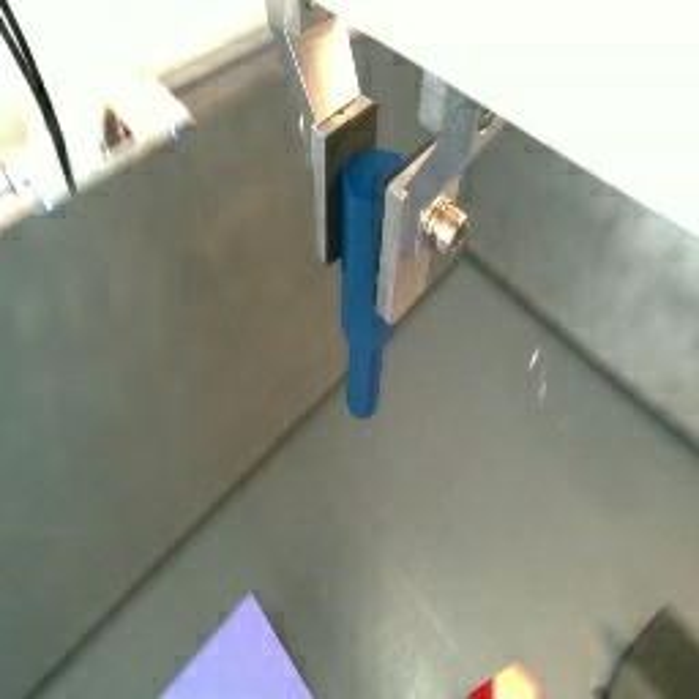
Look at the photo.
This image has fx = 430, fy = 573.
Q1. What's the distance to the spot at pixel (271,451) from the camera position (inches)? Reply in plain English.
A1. The distance between the lens and the spot at pixel (271,451) is 15.0 in.

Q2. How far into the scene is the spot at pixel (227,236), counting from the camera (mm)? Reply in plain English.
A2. The spot at pixel (227,236) lies at roughly 346 mm from the camera.

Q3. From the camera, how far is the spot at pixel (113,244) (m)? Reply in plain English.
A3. The spot at pixel (113,244) lies at roughly 0.303 m from the camera.

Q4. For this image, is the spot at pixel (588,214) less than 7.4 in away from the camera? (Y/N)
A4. N

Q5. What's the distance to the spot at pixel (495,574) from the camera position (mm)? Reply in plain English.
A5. Along the camera's viewing axis, the spot at pixel (495,574) is 334 mm out.

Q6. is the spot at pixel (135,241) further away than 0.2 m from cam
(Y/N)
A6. Y

